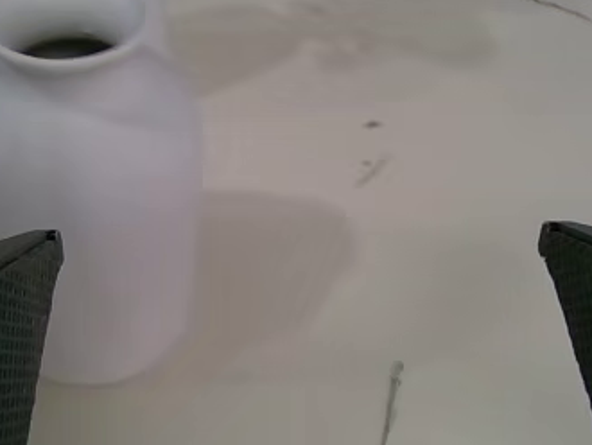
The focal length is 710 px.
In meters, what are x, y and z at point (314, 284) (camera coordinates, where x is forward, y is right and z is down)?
(0.295, 0.007, 0.025)

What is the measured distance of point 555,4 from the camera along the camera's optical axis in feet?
1.558

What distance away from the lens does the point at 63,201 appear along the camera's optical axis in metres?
0.192

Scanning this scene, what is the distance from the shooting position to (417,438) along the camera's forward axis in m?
0.259

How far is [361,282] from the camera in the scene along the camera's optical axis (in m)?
0.298

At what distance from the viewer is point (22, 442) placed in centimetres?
8.6

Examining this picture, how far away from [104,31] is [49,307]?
12.4 cm

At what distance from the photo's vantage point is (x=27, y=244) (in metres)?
0.090

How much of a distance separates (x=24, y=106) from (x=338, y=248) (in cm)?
16.3

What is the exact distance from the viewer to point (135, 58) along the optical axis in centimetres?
18.6

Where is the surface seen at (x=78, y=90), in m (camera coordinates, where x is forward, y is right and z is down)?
(0.179, -0.057, -0.034)

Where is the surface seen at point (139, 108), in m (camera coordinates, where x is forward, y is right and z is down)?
(0.190, -0.043, -0.031)

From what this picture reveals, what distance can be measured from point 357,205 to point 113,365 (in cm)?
13.7

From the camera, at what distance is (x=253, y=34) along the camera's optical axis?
40.4cm

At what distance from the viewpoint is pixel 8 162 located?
0.185m

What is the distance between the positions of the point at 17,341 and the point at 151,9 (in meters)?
0.125
